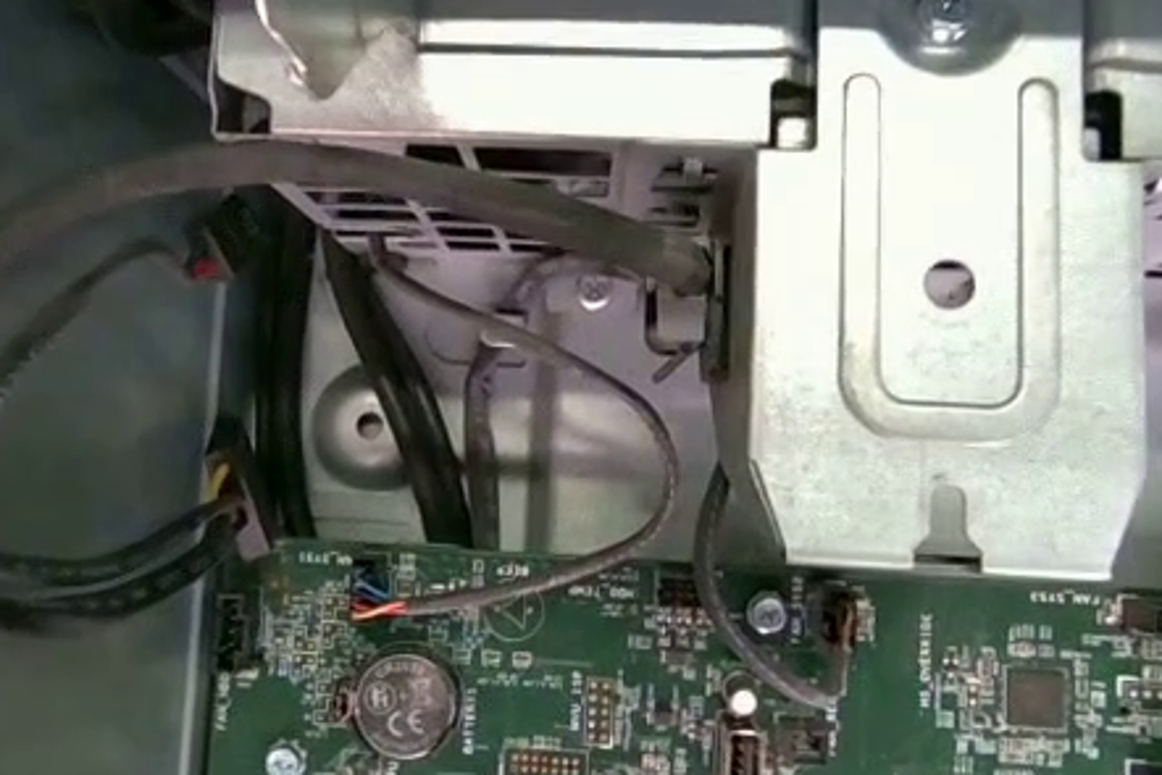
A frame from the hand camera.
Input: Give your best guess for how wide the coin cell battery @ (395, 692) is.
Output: 2.2 centimeters
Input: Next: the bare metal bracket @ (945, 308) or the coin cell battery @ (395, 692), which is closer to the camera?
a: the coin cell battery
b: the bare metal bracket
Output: b
